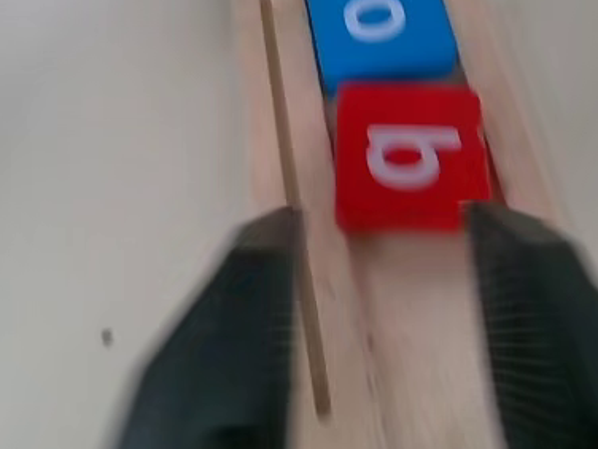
Say the depth of point (328, 269). Reply in plain English.
Answer: Point (328, 269) sits about 12cm away.
the camera and point (347, 336) less than 7cm apart? (yes/no)
Answer: no
How far into the scene is point (431, 70), counting from the camera? Reply in plain English.
Answer: Around 13cm.
which one is more distant point (468, 21) or point (258, 268)
Reply in plain English.
Answer: It would be point (468, 21).
For this image, is point (395, 226) less than 6cm away from the camera? (yes/no)
Answer: no
Estimate depth: point (539, 199). Reply in plain English.
Answer: Roughly 12cm.
Let me check the distance from point (431, 70) to point (328, 269). Reply in plain English.
Answer: Close to 5cm.
